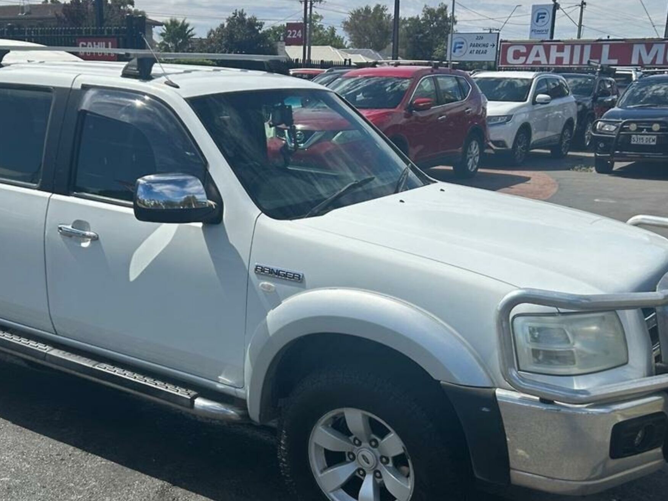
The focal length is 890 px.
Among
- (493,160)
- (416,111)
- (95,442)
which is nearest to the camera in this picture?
(95,442)

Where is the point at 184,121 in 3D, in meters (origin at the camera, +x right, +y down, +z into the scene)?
(-0.69, -0.59, 4.14)

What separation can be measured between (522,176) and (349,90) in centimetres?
427

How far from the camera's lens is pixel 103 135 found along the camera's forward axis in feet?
14.5

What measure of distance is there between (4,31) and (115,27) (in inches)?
125

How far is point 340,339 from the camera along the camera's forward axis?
12.1ft

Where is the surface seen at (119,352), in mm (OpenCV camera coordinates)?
(-1062, 506, 4353)

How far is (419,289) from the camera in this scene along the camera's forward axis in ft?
11.2

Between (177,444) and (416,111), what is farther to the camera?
(416,111)

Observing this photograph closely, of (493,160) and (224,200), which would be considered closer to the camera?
(224,200)

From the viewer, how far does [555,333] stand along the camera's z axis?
10.7ft

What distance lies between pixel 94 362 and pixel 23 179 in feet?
3.48

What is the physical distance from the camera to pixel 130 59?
4.78 m

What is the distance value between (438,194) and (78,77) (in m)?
1.93

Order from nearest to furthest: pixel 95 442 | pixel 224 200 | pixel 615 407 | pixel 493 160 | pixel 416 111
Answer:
pixel 615 407, pixel 224 200, pixel 95 442, pixel 416 111, pixel 493 160

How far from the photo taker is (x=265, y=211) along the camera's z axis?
3.91m

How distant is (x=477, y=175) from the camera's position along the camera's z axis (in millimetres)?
16156

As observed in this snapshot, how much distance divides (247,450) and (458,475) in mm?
1691

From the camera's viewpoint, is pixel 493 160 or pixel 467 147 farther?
pixel 493 160

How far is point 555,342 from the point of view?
3.24m

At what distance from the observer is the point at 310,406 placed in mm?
3657

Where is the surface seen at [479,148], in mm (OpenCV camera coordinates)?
(2483, -1737, 15608)

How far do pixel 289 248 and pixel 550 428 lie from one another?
4.20 feet
